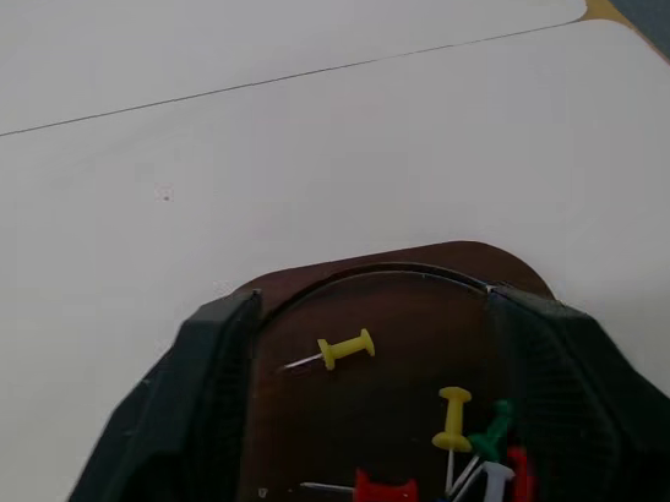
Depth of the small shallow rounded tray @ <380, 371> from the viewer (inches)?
approximately 5.7 inches
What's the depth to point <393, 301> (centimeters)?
approximately 15.8 centimeters
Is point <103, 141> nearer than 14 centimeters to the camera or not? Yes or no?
no
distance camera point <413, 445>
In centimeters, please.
approximately 13.4 centimeters
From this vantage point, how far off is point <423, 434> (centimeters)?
approximately 13.6 centimeters
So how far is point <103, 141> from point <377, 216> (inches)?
approximately 5.4 inches
